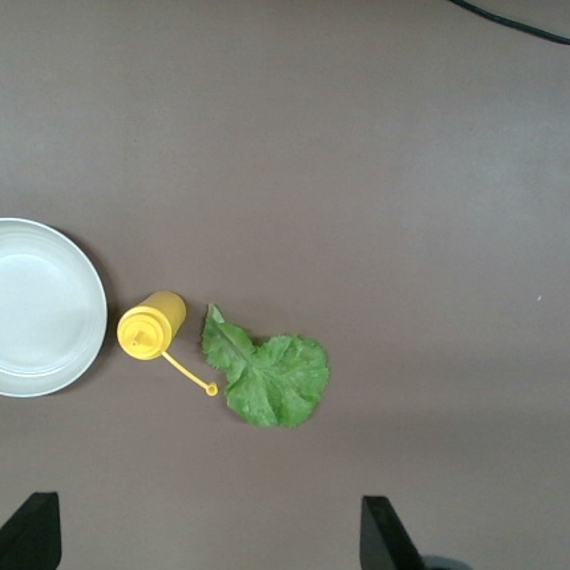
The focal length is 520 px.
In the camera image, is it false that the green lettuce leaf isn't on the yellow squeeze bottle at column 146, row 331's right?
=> yes
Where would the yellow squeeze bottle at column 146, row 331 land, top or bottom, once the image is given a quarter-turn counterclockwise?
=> bottom
